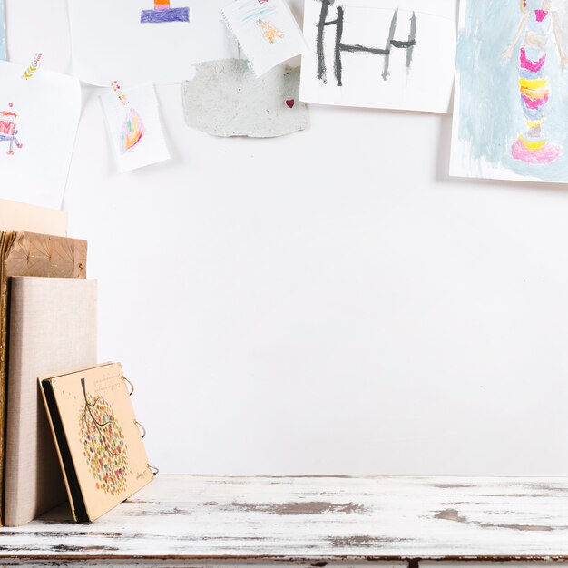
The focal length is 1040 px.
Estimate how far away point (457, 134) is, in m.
1.83
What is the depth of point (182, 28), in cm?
182.8
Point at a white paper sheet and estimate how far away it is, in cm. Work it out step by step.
Pixel: (135, 127)
Edge pixels: (127, 87), (142, 166)
Span in the image = √((142 - 127)² + (166 - 87)²) = 80 px
Real span ≈ 14.2 cm
Distance from the camera = focal length · real span / span in the image = 1040 · 14.2 / 80 = 184.6 cm
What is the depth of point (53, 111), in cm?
182.9
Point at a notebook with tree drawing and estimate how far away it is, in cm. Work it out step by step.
Pixel: (95, 437)
Edge pixels: (83, 370), (108, 510)
Span in the image = √((108 - 83)² + (510 - 370)²) = 142 px
Real span ≈ 19.6 cm
Distance from the camera = focal length · real span / span in the image = 1040 · 19.6 / 142 = 143.5 cm
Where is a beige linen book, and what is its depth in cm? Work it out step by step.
Pixel: (32, 357)
Edge pixels: (21, 523), (57, 279)
Span in the image = √((57 - 21)² + (523 - 279)²) = 247 px
Real span ≈ 33.0 cm
Distance from the camera = focal length · real span / span in the image = 1040 · 33.0 / 247 = 138.9 cm
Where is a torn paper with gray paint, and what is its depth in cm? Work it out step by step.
Pixel: (243, 100)
Edge pixels: (181, 94), (305, 106)
Span in the image = √((305 - 181)² + (106 - 94)²) = 125 px
Real span ≈ 21.8 cm
Distance from the camera = focal length · real span / span in the image = 1040 · 21.8 / 125 = 181.4 cm
